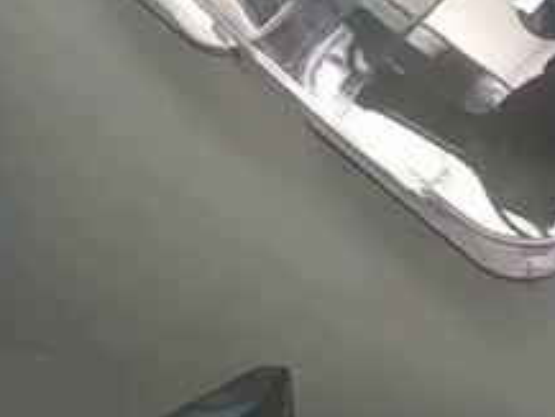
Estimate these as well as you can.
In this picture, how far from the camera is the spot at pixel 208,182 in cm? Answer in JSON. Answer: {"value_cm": 38.3}
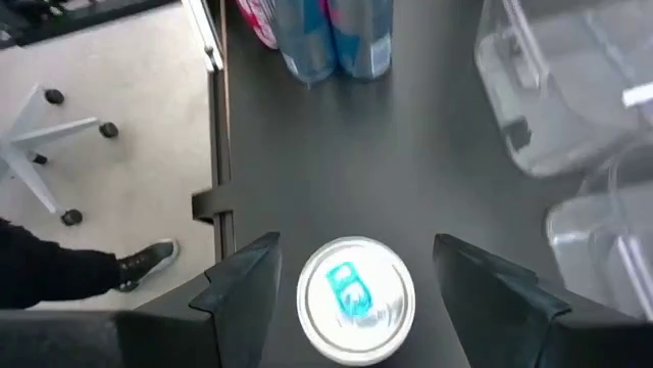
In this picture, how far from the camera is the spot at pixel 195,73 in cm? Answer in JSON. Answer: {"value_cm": 147.9}
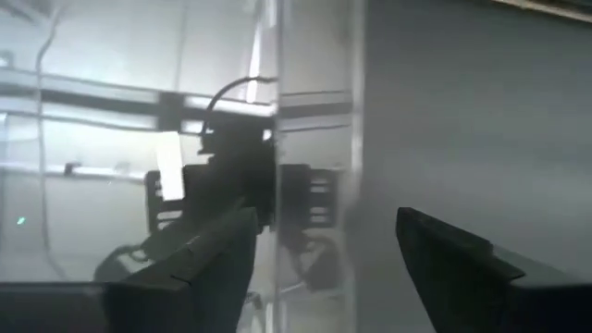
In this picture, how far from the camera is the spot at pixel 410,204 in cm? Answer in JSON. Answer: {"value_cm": 16.8}
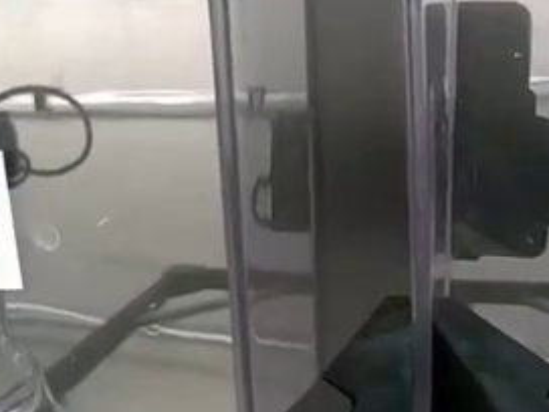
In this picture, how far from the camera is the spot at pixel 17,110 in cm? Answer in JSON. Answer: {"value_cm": 19.6}
